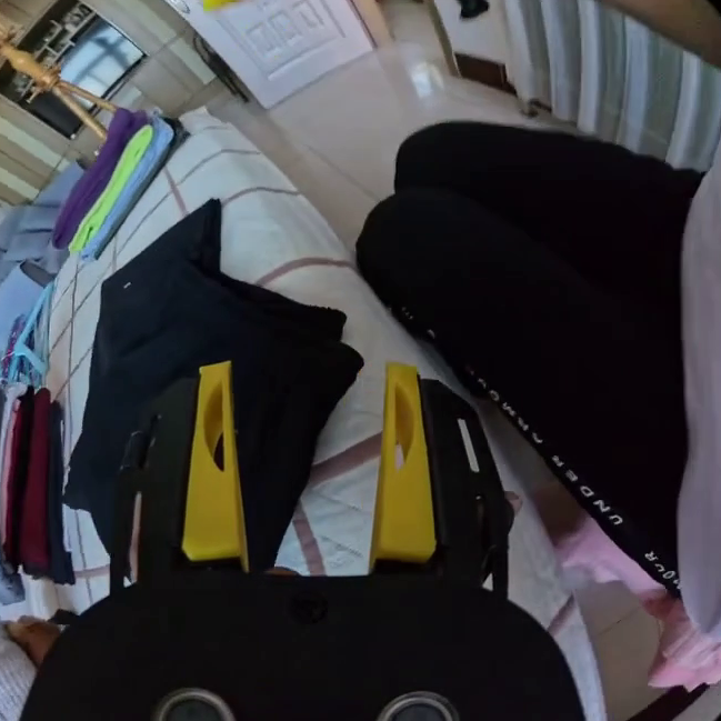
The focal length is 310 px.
[request] Which is closest to the camera between the surface at <266, 267> and the surface at <39, 226>? Answer in a sentence.
[reply] For the surface at <266, 267> versus the surface at <39, 226>, closer to the camera is the surface at <266, 267>.
[request] dist the surface at <266, 267> to the surface at <363, 127>? Answer in a sentence.
[reply] The Euclidean distance from the surface at <266, 267> to the surface at <363, 127> measures 171.2 cm.
[request] how far between the surface at <70, 431> and the surface at <501, 232>
Answer in a sentence.
[reply] distance from the surface at <70, 431> to the surface at <501, 232> is roughly 79.3 cm
[request] What's the depth of the surface at <70, 431> in this frame? Answer in a sentence.
[reply] The distance from the camera to the surface at <70, 431> is 44.1 cm.
[request] the depth at the surface at <501, 232>? Tell me briefly.
[reply] The surface at <501, 232> sits 28.4 cm from the camera.
